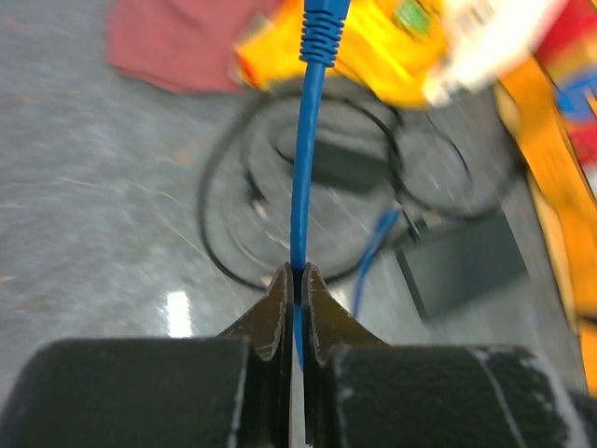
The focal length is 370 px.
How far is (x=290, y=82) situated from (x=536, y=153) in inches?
13.18

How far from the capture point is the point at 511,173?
52.6cm

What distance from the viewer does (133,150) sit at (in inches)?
16.82

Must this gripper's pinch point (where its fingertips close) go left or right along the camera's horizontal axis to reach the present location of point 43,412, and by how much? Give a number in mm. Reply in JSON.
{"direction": "left", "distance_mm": 20}

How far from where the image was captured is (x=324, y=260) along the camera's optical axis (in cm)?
45.5

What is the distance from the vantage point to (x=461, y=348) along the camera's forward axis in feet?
0.112

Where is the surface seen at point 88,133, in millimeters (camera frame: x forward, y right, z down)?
(420, -250, -107)

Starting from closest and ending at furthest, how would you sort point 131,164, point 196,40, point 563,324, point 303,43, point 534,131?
point 303,43 → point 196,40 → point 131,164 → point 534,131 → point 563,324

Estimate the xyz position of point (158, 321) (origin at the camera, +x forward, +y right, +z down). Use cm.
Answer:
(41.0, -16.4, 10.8)

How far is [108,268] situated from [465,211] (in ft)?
1.501

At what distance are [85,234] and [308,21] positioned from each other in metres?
0.390

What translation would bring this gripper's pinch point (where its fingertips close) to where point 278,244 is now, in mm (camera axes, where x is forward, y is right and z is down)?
(297, -29, 4)

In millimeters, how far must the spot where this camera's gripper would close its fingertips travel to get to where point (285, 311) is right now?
54

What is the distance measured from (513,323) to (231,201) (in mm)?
411

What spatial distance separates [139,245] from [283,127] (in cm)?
22.5

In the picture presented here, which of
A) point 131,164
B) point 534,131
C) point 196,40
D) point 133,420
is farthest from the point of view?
point 534,131

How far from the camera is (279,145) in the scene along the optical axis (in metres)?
0.463

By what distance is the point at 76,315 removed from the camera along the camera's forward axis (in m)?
0.394

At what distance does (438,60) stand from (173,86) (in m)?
0.329

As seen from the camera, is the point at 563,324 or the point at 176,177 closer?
the point at 176,177

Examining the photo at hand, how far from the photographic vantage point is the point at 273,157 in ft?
1.507

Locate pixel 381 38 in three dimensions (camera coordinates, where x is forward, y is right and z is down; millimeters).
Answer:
(473, 101, -243)

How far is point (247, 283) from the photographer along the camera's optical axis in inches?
17.07

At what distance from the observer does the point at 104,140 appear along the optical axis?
42.2cm

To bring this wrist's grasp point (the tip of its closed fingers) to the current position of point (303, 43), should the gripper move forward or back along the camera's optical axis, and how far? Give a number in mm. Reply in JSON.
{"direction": "back", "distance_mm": 35}

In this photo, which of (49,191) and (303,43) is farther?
(49,191)

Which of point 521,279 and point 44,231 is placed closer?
point 44,231
